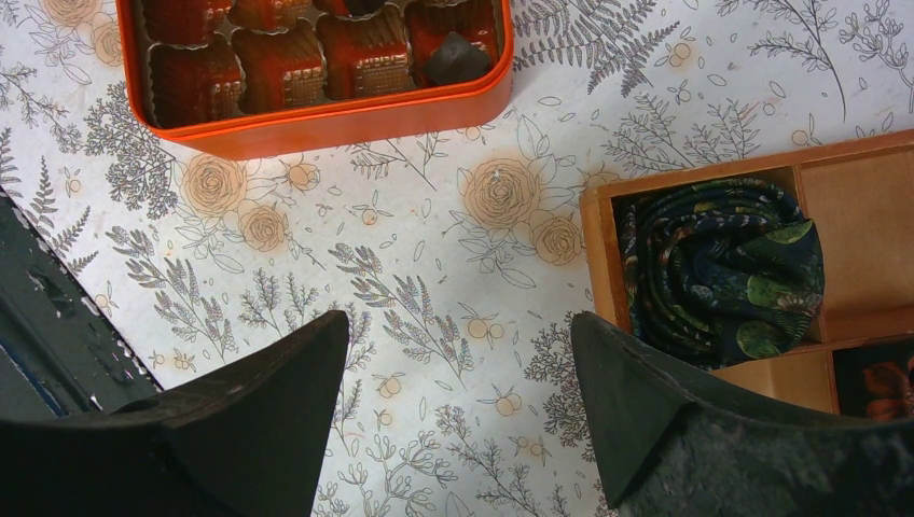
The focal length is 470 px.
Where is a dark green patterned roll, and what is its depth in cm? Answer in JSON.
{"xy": [718, 239], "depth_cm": 19.9}
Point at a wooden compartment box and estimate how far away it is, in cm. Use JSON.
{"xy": [848, 178], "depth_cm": 24.5}
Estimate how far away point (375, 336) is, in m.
0.274
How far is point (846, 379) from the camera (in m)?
0.201
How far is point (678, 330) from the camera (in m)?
0.204
